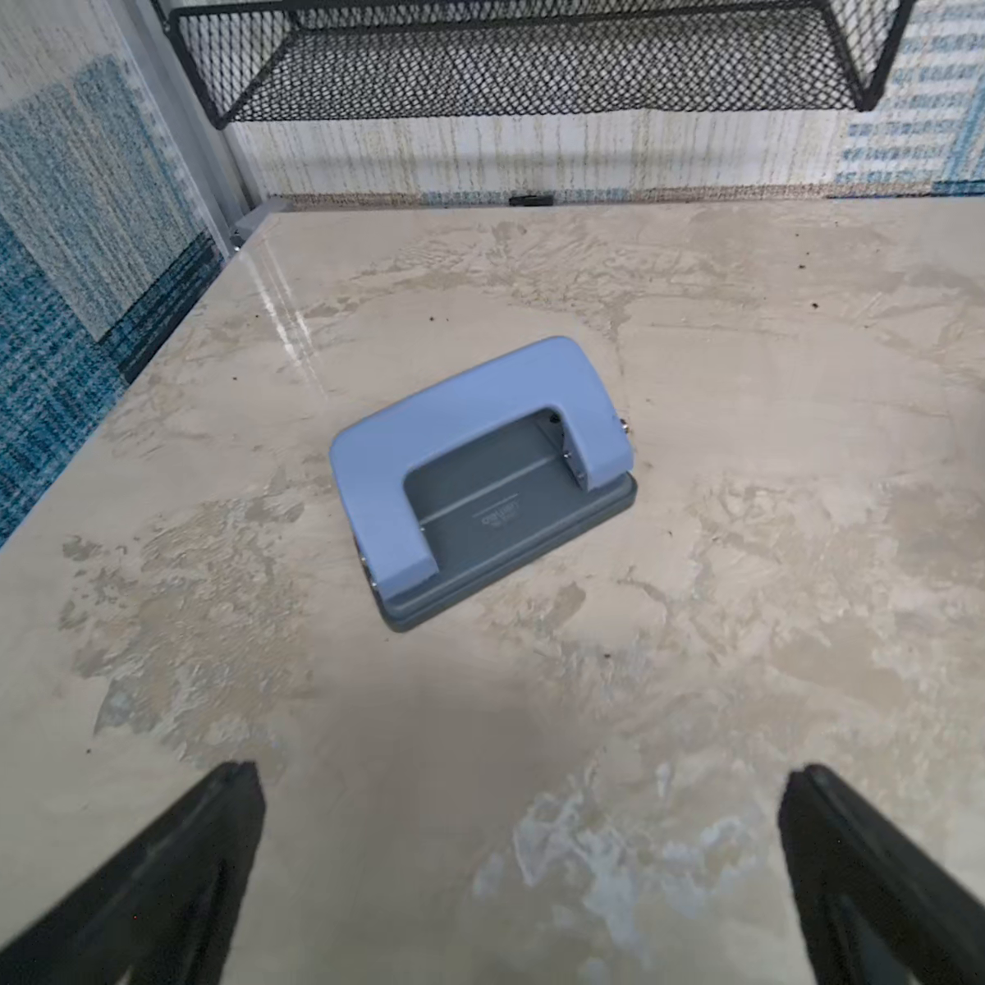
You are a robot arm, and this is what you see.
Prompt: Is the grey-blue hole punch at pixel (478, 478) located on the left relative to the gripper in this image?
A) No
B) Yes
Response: B) Yes

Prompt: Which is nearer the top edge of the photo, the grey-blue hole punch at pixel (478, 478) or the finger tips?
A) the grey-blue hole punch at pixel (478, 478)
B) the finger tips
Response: A) the grey-blue hole punch at pixel (478, 478)

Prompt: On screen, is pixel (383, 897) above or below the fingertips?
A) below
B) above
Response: A) below

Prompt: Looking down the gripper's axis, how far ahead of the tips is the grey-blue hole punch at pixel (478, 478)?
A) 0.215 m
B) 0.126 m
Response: B) 0.126 m

